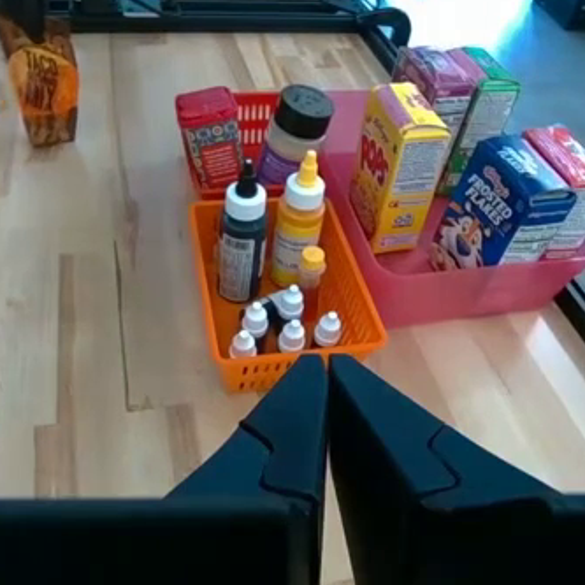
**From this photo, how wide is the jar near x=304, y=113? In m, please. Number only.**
0.04

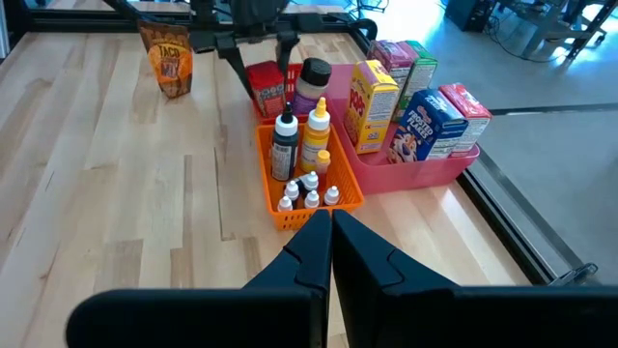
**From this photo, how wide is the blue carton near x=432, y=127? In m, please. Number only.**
0.08

